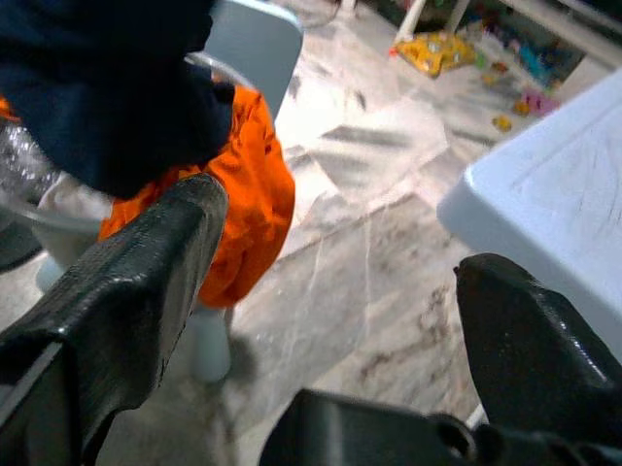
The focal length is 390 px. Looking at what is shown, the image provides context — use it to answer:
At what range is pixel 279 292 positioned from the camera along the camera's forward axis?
0.965 meters

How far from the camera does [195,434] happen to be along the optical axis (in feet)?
2.513

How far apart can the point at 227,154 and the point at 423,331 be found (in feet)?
2.583

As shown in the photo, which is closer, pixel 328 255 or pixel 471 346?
pixel 471 346

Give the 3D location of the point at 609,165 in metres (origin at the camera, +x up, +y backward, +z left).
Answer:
(0.055, -0.317, -0.244)

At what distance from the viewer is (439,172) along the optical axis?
1.344 meters

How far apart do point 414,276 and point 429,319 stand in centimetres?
12.6

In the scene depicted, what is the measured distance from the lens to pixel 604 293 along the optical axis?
23.1 cm

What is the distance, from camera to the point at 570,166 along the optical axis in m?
0.301

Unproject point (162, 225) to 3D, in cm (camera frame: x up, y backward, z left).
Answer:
(0.1, -6.9, 2.6)

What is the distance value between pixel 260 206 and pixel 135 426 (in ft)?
2.062

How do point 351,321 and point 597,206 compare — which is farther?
point 351,321

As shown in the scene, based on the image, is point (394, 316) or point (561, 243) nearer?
point (561, 243)

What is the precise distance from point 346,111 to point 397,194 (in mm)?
394

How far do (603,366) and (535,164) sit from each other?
27.1 cm

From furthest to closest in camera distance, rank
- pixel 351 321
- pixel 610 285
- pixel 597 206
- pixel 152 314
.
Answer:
pixel 351 321, pixel 597 206, pixel 610 285, pixel 152 314

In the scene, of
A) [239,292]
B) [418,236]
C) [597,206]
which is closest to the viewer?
[597,206]

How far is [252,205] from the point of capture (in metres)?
0.351

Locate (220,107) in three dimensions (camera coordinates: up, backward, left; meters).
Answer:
(0.137, -0.428, 0.097)

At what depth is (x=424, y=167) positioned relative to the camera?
1340 mm

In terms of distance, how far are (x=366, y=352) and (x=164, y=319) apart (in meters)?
0.920

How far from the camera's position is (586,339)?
0.211 feet

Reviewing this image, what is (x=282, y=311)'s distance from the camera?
94.0 centimetres
